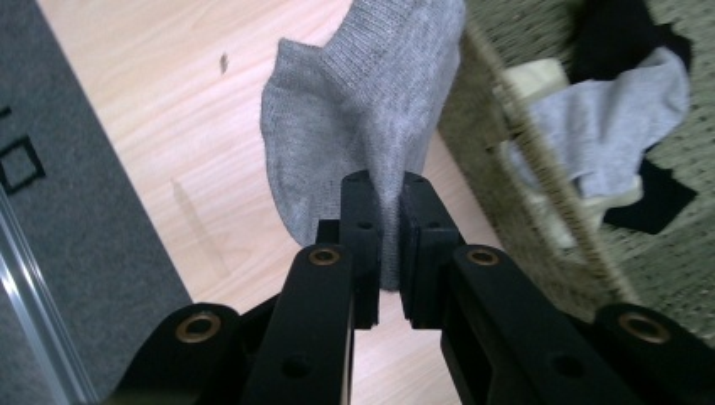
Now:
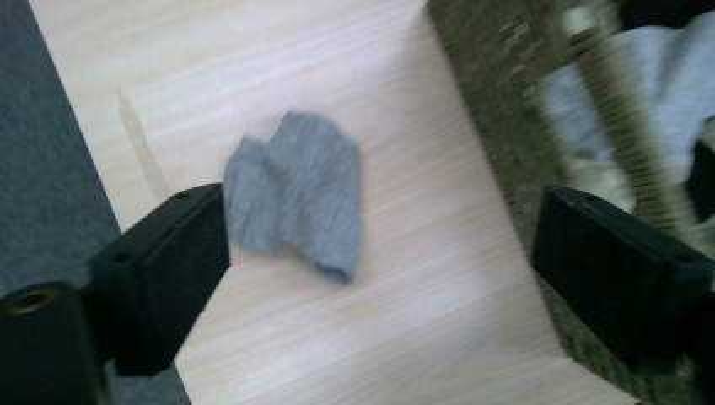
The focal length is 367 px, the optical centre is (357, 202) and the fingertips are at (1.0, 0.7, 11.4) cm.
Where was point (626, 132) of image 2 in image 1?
[556, 191]
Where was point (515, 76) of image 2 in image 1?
[480, 139]
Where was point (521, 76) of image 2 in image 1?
[484, 140]
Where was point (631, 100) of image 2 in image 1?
[553, 170]
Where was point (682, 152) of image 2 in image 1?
[629, 178]
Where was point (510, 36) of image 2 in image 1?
[470, 111]
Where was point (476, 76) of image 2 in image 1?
[453, 133]
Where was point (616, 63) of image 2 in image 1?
[539, 145]
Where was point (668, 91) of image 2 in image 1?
[608, 133]
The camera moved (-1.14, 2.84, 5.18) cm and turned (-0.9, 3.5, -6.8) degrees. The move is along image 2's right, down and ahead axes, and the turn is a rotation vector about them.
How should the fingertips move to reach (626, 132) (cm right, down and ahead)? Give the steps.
In image 1: (556, 191)
Lens distortion: small
Without the rotation = (556, 191) rotated by (0.9, -3.5, 6.8) degrees = (528, 207)
Shift in x = 528 - 626 = -98 px
Pixels from centre = 528 - 357 = 171 px
Depth = (focal length * move right - pixels from centre * move ahead) / shift = (367 * (-1.14) - 171 * 5.18) / (-98) = (-418.38 - 885.78) / (-98) = -1304.16 / (-98) = 13.3 cm
Right of the camera = (x - centre x) * depth / focal length = (626 - 357) * 13.3 / 367 = 9.7 cm
Down from the camera = (y - centre y) * depth / focal length = (132 - 202) * 13.3 / 367 = -2.5 cm
From the fingertips = (right, down, depth) - fingertips = (9.7, -2.5, 13.3) - (1.0, 0.7, 11.4) = (8.7, -3.2, 1.9) cm
Between the fingers? no
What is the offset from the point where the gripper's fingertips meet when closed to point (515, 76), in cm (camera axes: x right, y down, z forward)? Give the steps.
In image 1: (480, 139)
Lens distortion: small
Without the rotation = (480, 139) rotated by (0.9, -3.5, 6.8) degrees = (463, 148)
Shift in y = 148 - 76 = 72 px
Pixels from centre = 148 - 202 = -54 px
Depth = (focal length * move down - pixels from centre * move ahead) / shift = (367 * 2.84 - (-54) * 5.18) / 72 = (1042.28 - (-279.72)) / 72 = 1322 / 72 = 18.4 cm
Right of the camera = (x - centre x) * depth / focal length = (515 - 357) * 18.4 / 367 = 7.9 cm
Down from the camera = (y - centre y) * depth / focal length = (76 - 202) * 18.4 / 367 = -6.3 cm
From the fingertips = (right, down, depth) - fingertips = (7.9, -6.3, 18.4) - (1.0, 0.7, 11.4) = (6.9, -7.0, 7.0) cm
Between the fingers? no
